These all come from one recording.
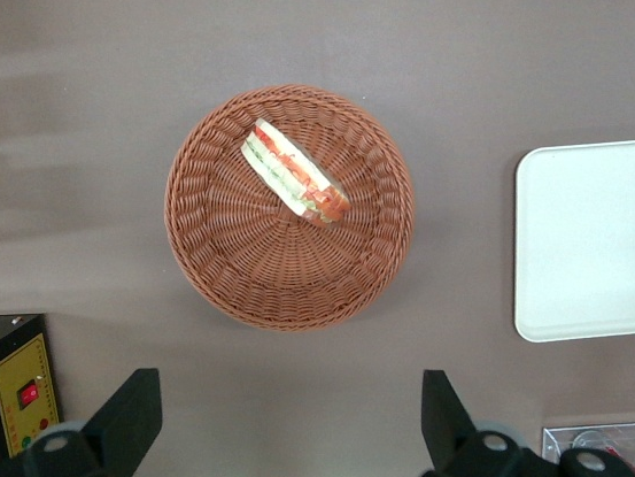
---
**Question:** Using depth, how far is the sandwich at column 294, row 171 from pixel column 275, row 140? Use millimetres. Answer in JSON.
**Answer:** {"result_mm": 58}

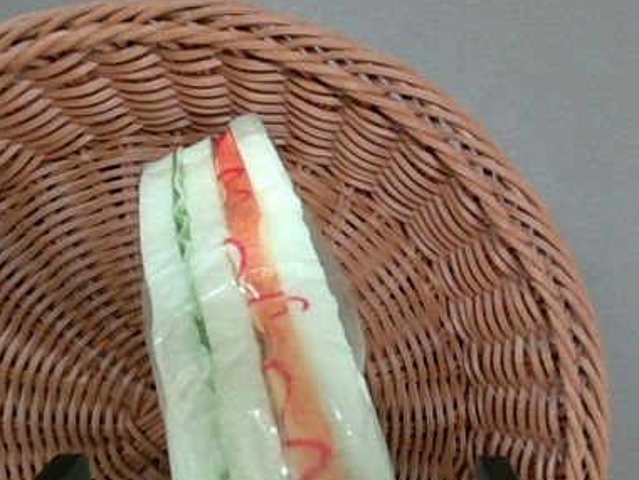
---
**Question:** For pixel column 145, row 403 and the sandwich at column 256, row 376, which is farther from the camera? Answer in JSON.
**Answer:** {"result": "pixel column 145, row 403"}

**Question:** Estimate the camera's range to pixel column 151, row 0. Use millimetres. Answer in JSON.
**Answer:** {"result_mm": 203}

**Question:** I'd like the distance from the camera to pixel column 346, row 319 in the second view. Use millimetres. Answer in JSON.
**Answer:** {"result_mm": 176}

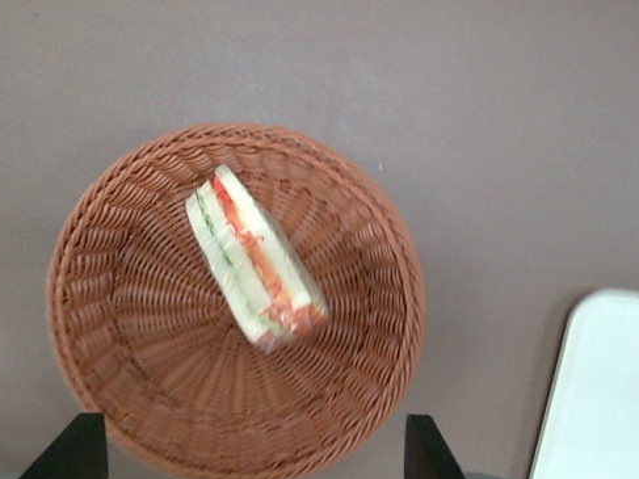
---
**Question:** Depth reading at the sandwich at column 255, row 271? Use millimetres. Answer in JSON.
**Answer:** {"result_mm": 328}

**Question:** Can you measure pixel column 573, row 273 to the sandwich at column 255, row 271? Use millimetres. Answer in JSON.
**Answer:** {"result_mm": 296}

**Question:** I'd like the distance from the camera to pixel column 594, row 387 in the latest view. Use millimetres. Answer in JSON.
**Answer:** {"result_mm": 471}

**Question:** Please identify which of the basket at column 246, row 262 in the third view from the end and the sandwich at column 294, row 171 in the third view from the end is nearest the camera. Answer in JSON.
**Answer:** {"result": "sandwich"}

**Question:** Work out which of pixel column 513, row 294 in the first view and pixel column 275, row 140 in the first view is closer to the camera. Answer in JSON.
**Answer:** {"result": "pixel column 275, row 140 in the first view"}

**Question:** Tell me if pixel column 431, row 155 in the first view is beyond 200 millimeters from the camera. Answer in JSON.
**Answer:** {"result": true}

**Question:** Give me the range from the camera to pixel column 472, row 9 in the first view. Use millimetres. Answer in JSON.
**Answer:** {"result_mm": 525}

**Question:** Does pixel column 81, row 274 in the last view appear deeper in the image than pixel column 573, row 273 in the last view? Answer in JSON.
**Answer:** {"result": false}

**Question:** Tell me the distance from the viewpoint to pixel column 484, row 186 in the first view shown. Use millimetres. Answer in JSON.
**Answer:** {"result_mm": 569}

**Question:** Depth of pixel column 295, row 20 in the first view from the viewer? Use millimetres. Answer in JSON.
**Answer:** {"result_mm": 529}

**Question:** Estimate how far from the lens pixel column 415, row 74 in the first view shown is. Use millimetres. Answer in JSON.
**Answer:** {"result_mm": 541}

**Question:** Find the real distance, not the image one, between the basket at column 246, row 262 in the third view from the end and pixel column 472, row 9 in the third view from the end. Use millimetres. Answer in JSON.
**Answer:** {"result_mm": 417}

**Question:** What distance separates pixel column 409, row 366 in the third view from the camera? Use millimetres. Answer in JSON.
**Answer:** {"result_mm": 397}

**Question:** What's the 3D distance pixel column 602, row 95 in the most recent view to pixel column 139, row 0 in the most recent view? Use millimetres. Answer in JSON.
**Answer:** {"result_mm": 387}

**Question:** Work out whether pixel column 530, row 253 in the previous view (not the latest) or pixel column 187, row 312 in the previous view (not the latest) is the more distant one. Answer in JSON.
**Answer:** {"result": "pixel column 530, row 253 in the previous view (not the latest)"}

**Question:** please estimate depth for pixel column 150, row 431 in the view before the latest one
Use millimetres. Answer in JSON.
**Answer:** {"result_mm": 252}

